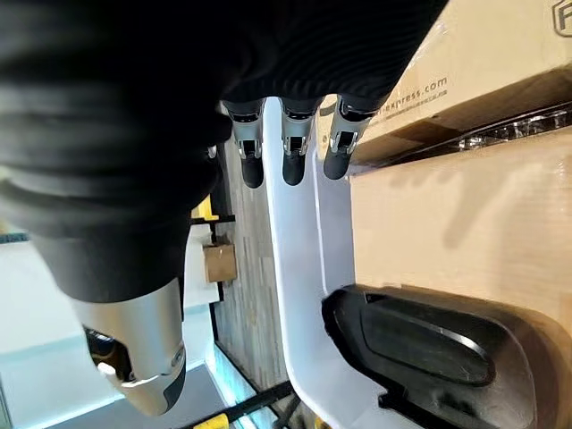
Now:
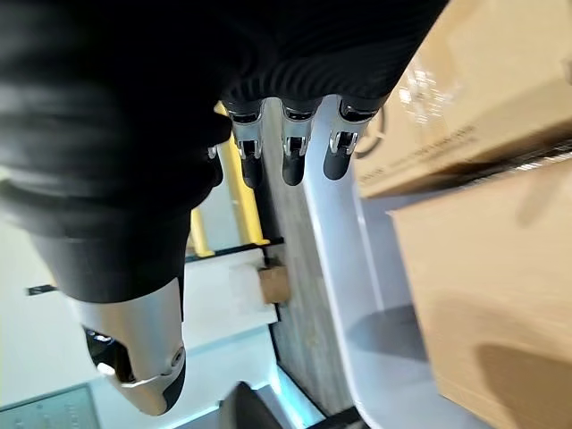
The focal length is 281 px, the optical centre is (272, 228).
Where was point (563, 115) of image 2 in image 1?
[540, 67]
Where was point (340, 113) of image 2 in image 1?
on the gripper
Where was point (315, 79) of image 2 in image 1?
on the gripper
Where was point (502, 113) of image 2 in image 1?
[478, 65]
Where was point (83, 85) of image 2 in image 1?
on the gripper
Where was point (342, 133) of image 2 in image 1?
on the gripper
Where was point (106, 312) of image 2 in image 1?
on the gripper
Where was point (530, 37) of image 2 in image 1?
out of view
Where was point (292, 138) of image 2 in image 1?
on the gripper
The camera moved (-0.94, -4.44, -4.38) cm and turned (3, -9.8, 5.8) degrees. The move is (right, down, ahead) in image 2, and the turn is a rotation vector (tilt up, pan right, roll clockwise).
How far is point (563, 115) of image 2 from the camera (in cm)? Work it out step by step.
In image 1: (540, 67)
Lens distortion: small
With the camera's turn undone = (540, 67) rotated by (-3, 9.8, -5.8) degrees = (616, 23)
Disparity in y = 23 - 115 = -92 px
Pixels from centre = 23 - 228 = -205 px
Depth = (focal length * move down - pixels from centre * move ahead) / disparity = (281 * (-4.44) - (-205) * (-4.38)) / (-92) = (-1247.64 - 897.9) / (-92) = -2145.54 / (-92) = 23.3 cm
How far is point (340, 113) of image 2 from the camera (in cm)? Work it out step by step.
In image 1: it moves with the camera, so can't triangulate
Depth: about 12.7 cm
